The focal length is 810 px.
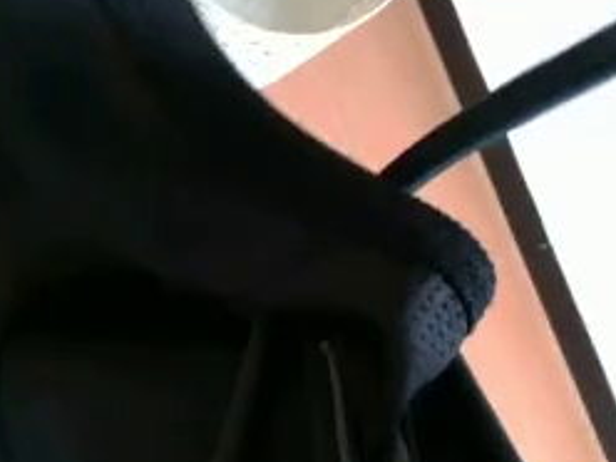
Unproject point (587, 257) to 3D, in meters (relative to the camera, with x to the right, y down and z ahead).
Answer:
(0.560, 0.054, 1.661)

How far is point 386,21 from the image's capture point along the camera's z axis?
1.725 meters

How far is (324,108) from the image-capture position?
160.5 cm

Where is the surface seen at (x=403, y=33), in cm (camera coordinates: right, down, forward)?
(19.5, -40.6, 174.0)

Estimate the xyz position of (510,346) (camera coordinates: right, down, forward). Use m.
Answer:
(0.407, 0.234, 1.649)

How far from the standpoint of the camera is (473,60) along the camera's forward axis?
1.715 m

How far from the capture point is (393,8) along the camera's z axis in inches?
68.49

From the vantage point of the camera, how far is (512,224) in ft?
5.777

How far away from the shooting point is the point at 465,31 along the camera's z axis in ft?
5.603

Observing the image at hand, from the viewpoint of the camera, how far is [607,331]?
169.0 cm

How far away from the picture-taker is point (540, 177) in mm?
1686

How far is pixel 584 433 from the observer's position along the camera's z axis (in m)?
1.691
